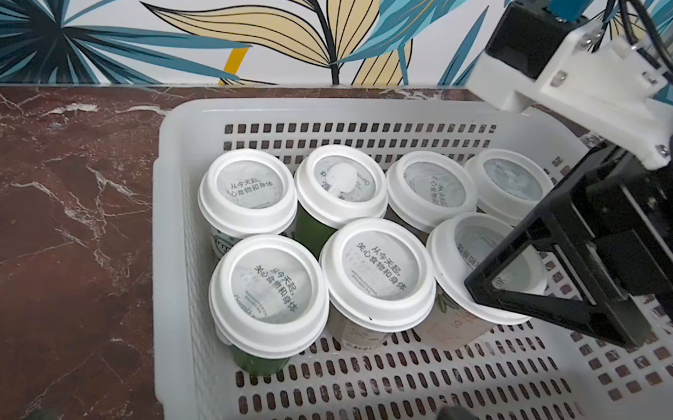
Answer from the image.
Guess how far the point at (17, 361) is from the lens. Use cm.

roughly 25.0 centimetres

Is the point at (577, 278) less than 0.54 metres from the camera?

yes

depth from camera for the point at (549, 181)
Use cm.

roughly 38.9 centimetres

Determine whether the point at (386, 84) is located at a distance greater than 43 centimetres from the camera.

yes

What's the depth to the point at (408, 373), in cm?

roughly 33.5 centimetres

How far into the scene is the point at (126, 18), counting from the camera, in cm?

roughly 42.8 centimetres

